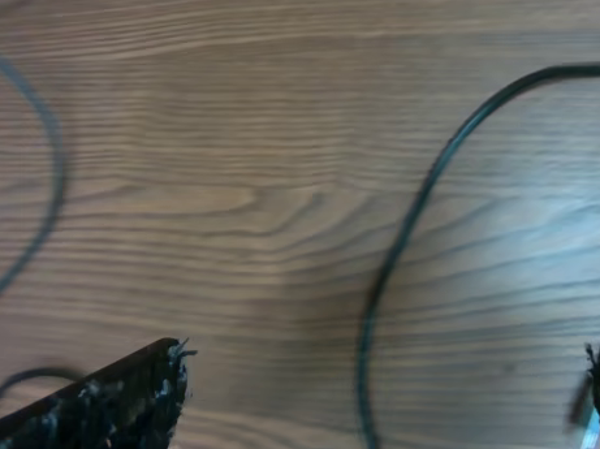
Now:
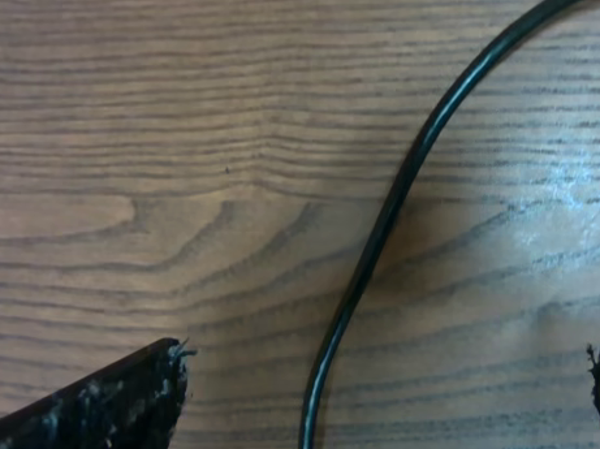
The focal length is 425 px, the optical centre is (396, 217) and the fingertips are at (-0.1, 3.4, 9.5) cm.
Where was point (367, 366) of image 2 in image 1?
[403, 297]
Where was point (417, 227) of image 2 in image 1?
[438, 210]
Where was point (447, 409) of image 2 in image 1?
[452, 324]
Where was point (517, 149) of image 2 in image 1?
[501, 165]
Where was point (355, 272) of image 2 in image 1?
[397, 238]
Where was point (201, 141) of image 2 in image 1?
[302, 154]
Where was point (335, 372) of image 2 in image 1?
[382, 302]
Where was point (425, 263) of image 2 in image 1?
[442, 233]
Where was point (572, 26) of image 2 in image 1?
[535, 93]
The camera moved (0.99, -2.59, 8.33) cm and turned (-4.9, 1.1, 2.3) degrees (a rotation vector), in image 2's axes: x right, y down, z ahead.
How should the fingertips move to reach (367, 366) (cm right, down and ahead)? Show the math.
Same point in image 1: (403, 297)
Lens distortion: small
Without the rotation = (403, 297) rotated by (4.9, -1.1, -2.3) degrees = (397, 260)
Shift in y = 260 − 366 = -106 px
Pixels from centre = 260 − 217 = 43 px
Depth = (focal length × move down − pixels from centre × move ahead) / shift = (425 × (-2.59) − 43 × 8.33) / (-106) = (-1100.75 − 358.19) / (-106) = -1458.94 / (-106) = 13.8 cm
Right of the camera = (x − centre x) × depth / focal length = (367 − 396) × 13.8 / 425 = -0.9 cm
Down from the camera = (y − centre y) × depth / focal length = (366 − 217) × 13.8 / 425 = 4.8 cm
Offset = (right, down, depth) − fingertips = (-0.9, 4.8, 13.8) − (-0.1, 3.4, 9.5) = (-0.8, 1.4, 4.3) cm
Between the fingers? no
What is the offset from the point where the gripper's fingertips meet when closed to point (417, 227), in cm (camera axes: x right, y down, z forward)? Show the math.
Same point in image 1: (438, 210)
Lens distortion: small
Without the rotation = (438, 210) rotated by (4.9, -1.1, -2.3) degrees = (429, 172)
Shift in y = 172 − 227 = -55 px
Pixels from centre = 172 − 217 = -45 px
Depth = (focal length × move down − pixels from centre × move ahead) / shift = (425 × (-2.59) − (-45) × 8.33) / (-55) = (-1100.75 − (-374.85)) / (-55) = -725.9 / (-55) = 13.2 cm
Right of the camera = (x − centre x) × depth / focal length = (417 − 396) × 13.2 / 425 = 0.7 cm
Down from the camera = (y − centre y) × depth / focal length = (227 − 217) × 13.2 / 425 = 0.3 cm
Offset = (right, down, depth) − fingertips = (0.7, 0.3, 13.2) − (-0.1, 3.4, 9.5) = (0.8, -3.1, 3.7) cm
Between the fingers? no
